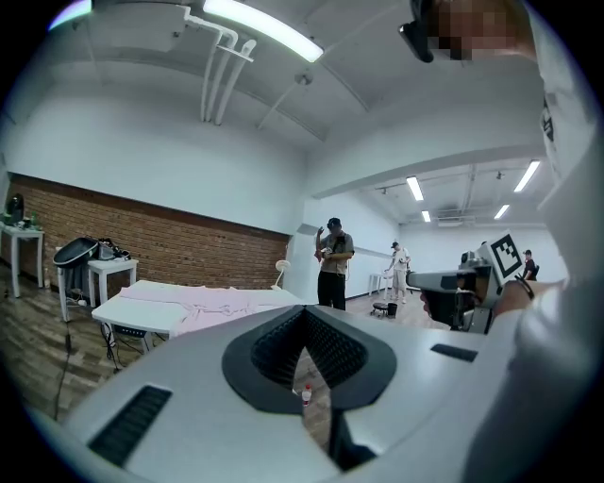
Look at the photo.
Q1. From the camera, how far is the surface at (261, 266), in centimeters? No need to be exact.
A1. Roughly 219 centimeters from the viewpoint.

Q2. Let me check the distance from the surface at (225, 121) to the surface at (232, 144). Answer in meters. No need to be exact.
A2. 0.44 meters

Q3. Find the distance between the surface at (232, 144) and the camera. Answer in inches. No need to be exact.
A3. 69 inches from the camera.

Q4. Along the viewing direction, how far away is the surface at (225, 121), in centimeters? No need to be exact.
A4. That's 165 centimeters.

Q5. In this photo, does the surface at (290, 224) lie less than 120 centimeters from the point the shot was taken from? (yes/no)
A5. no

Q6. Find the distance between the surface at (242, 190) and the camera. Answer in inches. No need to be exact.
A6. About 74 inches.

